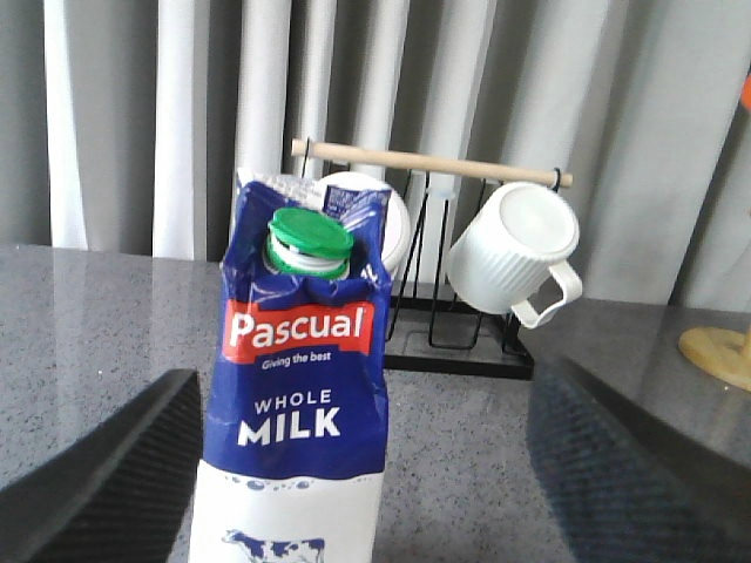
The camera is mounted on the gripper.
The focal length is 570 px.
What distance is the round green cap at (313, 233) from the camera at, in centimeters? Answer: About 19.8 centimeters.
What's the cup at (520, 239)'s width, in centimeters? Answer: I'd put it at 9.9 centimeters.
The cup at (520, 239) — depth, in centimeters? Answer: Depth: 43.6 centimeters.
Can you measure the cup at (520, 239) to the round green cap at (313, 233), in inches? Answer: 10.7 inches
